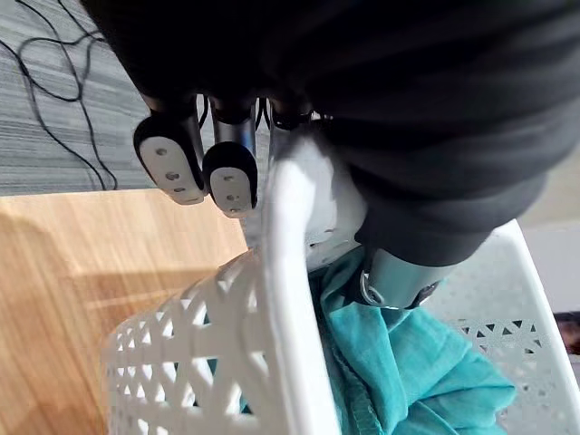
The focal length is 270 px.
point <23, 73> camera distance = 0.688 meters
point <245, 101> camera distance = 0.077 meters
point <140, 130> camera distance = 0.090 meters
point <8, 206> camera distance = 0.193 meters
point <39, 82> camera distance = 0.711 meters
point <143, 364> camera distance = 0.122 meters
